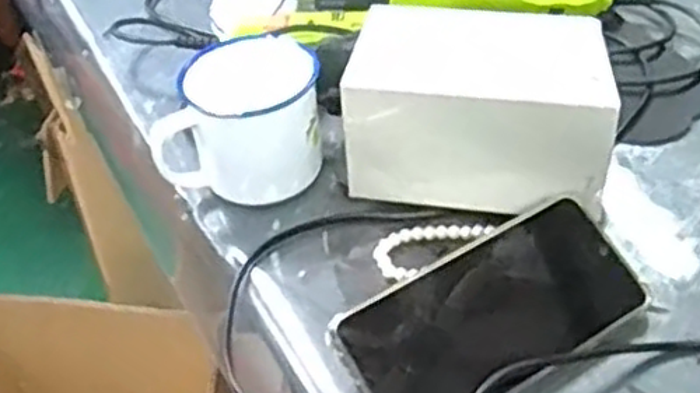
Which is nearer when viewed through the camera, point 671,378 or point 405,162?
point 671,378

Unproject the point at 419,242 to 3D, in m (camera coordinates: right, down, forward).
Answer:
(0.042, 0.027, 0.531)

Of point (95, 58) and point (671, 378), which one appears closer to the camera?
point (671, 378)

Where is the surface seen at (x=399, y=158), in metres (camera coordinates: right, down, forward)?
(0.030, -0.023, 0.528)

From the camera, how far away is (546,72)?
19.73 inches

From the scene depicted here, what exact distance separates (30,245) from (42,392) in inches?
33.49

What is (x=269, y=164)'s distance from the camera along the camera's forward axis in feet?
1.849

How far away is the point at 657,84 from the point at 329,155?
0.246 meters

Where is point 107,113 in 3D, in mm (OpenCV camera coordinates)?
(-208, -71, 746)

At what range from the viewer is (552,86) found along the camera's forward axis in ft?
1.616

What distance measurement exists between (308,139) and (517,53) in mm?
141

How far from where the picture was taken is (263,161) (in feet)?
1.843

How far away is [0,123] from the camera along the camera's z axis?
2.025 meters

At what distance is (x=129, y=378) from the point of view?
107.7cm

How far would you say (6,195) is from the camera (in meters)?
1.871

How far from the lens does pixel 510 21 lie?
1.776ft

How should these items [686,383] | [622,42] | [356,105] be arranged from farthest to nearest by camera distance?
[622,42]
[356,105]
[686,383]

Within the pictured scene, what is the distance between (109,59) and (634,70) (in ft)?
1.369

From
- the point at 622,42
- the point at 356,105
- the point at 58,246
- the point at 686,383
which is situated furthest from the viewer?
the point at 58,246

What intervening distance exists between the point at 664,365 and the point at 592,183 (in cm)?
11.2

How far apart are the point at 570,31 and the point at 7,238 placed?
155.1cm

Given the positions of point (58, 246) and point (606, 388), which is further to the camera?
point (58, 246)

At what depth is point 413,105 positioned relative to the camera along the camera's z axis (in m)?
0.507
